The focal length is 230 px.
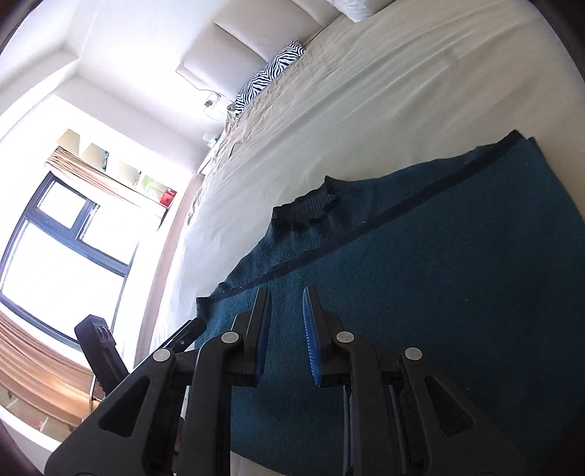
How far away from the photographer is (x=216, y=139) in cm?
200.0

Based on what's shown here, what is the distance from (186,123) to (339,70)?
2.03 meters

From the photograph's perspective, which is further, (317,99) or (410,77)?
(317,99)

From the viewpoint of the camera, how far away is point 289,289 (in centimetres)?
22.7

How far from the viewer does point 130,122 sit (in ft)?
5.41

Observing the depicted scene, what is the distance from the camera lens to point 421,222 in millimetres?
148

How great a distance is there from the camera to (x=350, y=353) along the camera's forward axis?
6.6cm

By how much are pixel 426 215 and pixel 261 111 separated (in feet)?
2.97

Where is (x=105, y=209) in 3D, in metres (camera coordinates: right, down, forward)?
(-2.290, -0.286, 2.114)

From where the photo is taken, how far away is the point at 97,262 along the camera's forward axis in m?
1.89

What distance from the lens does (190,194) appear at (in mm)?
1890

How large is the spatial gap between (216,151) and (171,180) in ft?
4.03

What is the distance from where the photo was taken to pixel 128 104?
164.0 centimetres

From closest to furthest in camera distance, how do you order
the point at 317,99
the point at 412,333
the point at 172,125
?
1. the point at 412,333
2. the point at 317,99
3. the point at 172,125

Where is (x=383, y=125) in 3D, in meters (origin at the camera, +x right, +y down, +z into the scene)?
(0.122, -0.137, 0.244)

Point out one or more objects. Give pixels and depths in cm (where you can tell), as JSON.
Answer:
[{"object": "dark teal knit sweater", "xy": [439, 275], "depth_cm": 12.1}, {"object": "window", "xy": [66, 238]}]

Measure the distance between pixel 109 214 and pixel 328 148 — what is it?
2.93m

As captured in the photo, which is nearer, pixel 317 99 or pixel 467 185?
pixel 467 185
